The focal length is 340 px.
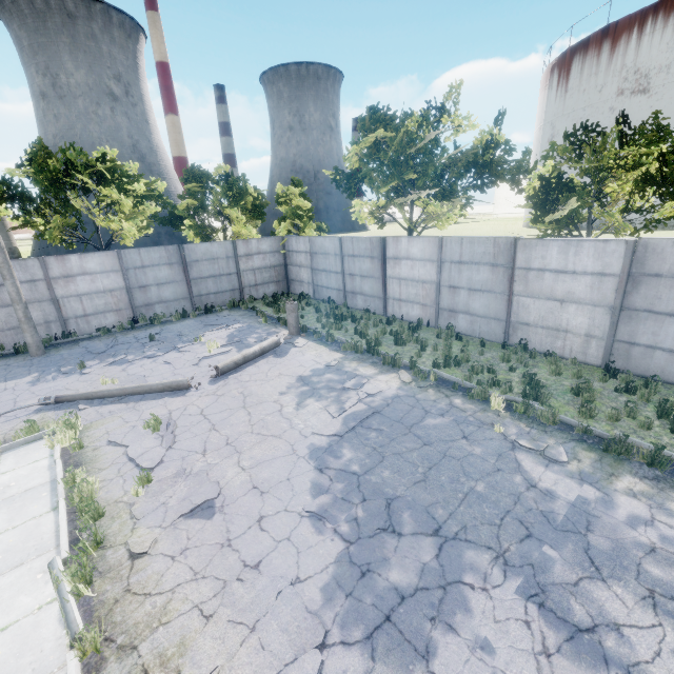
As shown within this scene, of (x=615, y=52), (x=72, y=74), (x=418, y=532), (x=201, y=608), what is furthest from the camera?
(x=72, y=74)

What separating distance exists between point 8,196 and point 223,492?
70.9 ft

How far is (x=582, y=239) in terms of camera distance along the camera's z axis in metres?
9.41

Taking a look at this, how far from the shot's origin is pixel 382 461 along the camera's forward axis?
6.75 m

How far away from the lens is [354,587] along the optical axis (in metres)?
4.50

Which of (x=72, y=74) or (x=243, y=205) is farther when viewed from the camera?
(x=72, y=74)

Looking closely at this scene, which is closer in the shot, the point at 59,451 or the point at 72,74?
the point at 59,451

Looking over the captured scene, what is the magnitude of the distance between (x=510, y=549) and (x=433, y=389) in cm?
482

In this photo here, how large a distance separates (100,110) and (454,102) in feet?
259

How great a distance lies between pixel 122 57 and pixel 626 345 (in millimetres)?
94159

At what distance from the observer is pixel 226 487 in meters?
6.33

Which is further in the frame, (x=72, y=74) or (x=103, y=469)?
(x=72, y=74)

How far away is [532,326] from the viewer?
442 inches

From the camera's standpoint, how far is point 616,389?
870 centimetres

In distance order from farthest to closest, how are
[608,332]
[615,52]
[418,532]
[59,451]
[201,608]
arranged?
1. [615,52]
2. [608,332]
3. [59,451]
4. [418,532]
5. [201,608]

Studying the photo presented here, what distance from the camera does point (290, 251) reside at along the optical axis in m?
21.4

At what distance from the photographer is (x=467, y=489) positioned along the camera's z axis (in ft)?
19.6

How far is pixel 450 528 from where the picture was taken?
5258mm

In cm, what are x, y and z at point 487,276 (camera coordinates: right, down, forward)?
(535, -216, 1202)

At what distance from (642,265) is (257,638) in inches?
452

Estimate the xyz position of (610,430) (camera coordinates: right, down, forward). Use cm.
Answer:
(592, 202, 730)

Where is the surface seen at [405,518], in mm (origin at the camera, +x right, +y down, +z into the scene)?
(1119, 2946, 5465)

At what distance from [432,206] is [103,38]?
84521 mm
